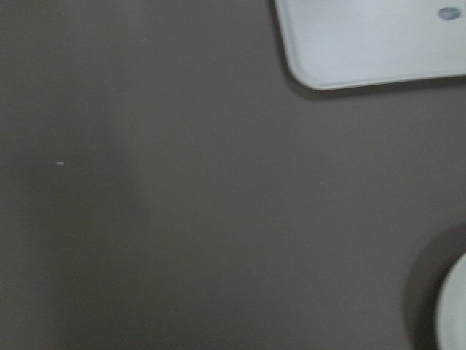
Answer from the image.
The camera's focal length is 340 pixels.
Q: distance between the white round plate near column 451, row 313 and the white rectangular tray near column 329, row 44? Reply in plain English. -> They're about 306 millimeters apart.
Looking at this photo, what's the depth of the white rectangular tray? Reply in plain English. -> Close to 372 millimeters.
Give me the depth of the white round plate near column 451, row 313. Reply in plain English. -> 336 millimeters or so.
